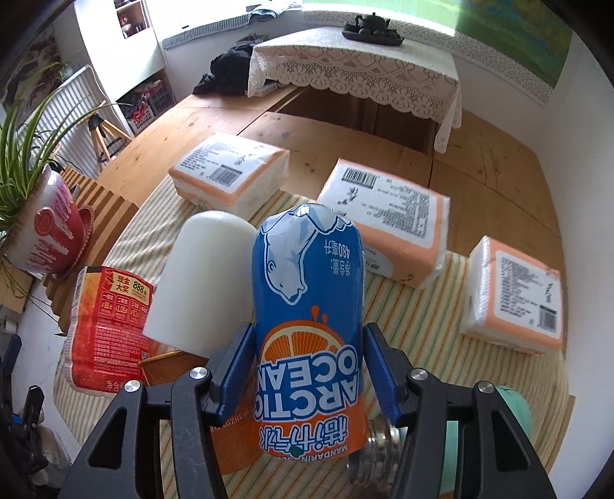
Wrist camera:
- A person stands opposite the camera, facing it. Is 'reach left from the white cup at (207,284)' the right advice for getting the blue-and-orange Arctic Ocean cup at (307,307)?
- yes
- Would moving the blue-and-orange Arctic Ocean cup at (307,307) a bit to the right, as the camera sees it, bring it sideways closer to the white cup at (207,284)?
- no
